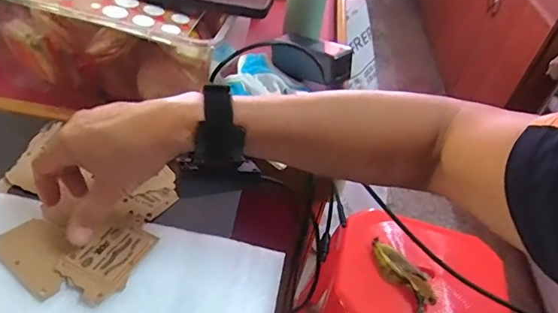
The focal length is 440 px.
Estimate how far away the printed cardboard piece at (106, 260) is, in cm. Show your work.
Endpoints: (75, 286), (141, 221)
Real span ≈ 7.8 cm
Apparent span = √((141 − 75)² + (286 − 221)²) = 93 px
Depth = focal length × real span ÷ apparent span = 440 × 7.8 ÷ 93 = 36.9 cm
